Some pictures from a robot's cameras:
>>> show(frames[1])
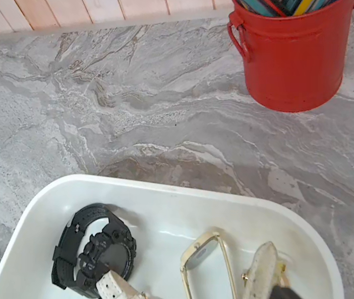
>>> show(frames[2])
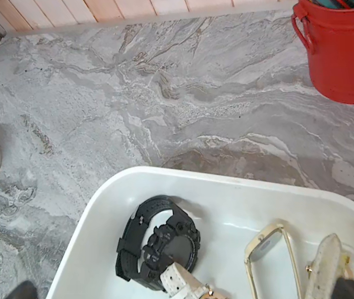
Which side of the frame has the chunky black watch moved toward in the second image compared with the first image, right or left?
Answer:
right
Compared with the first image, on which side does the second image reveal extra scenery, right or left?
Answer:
left
